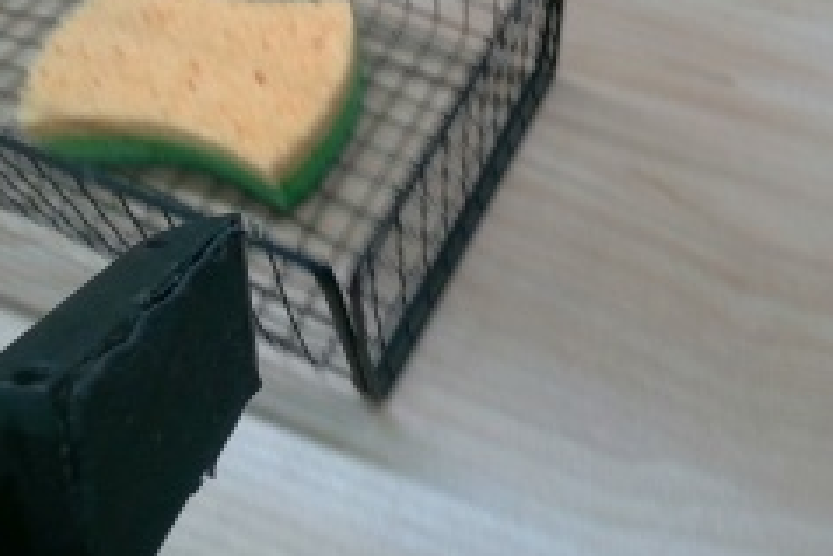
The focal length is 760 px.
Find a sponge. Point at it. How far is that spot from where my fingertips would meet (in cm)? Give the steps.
Where the fingertips would meet: pixel (572, 257), depth ≈ 11.2 cm
Sponge: pixel (187, 78), depth ≈ 24.4 cm
Ahead = object depth - fingertip depth = 24.4 - 11.2 = 13.2 cm
Right of the fingertips ≈ -11.4 cm
Down from the fingertips ≈ -4.8 cm
Distance = √(ahead² + right² + down²) = √(13.2² + (-11.4)² + (-4.8)²) = 18.1 cm
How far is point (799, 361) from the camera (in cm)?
23.0
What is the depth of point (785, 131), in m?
0.282
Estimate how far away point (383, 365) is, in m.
0.220
